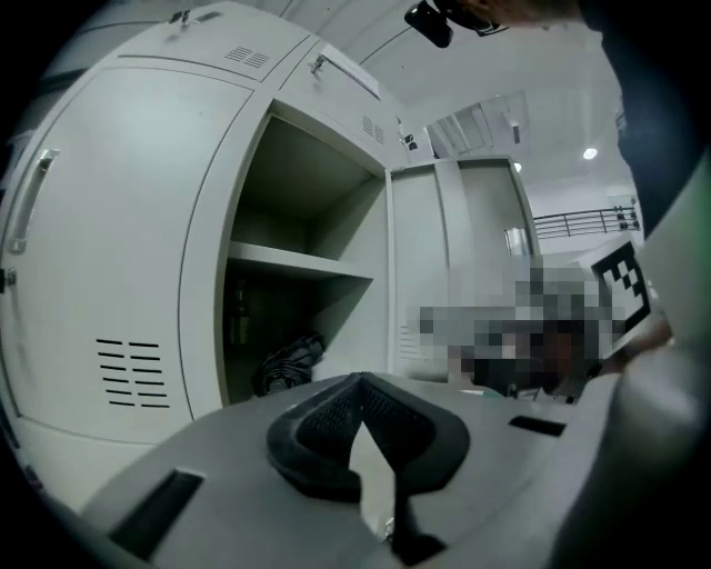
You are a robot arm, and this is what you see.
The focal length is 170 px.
the depth at the surface at x=266, y=139, in cm? Digits only. -> 21.9
The surface at x=496, y=173 and the surface at x=242, y=373: which is further from the camera? -> surface at x=242, y=373
Compare the surface at x=381, y=165 with the surface at x=469, y=247: which one is closer to the camera? -> surface at x=469, y=247
Depth of the surface at x=471, y=268 from the viewer, in cm? Digits only. -> 23.4
How far back from the lens is the surface at x=213, y=350, in cm? Digits only. -> 11.3
How far apart, point to point, are the surface at x=381, y=165 and the surface at x=469, y=247, in cm? Digits only. -> 23.0
